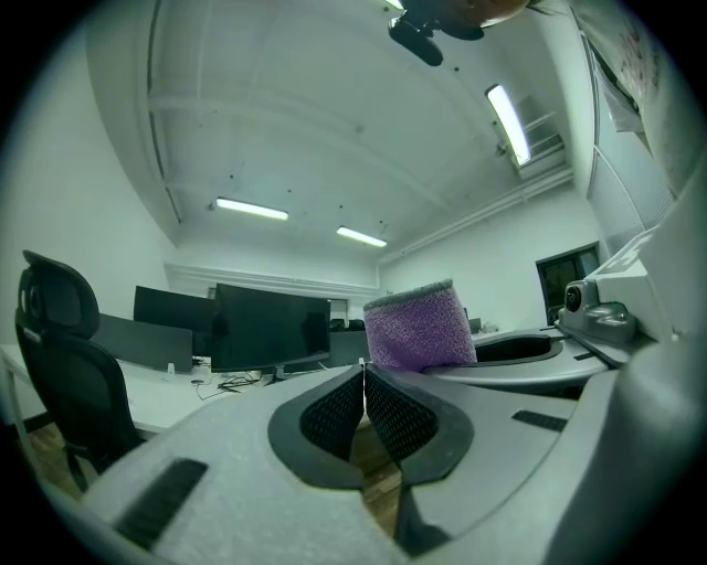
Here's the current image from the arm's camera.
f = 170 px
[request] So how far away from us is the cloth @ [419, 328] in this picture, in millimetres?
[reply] 92 mm
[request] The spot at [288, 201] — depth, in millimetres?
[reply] 3005 mm
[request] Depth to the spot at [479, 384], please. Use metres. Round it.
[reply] 0.07 m
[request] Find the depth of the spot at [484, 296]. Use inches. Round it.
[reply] 105 in
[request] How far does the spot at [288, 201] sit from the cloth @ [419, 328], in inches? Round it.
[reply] 143 in
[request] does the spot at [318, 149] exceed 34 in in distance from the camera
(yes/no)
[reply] Yes
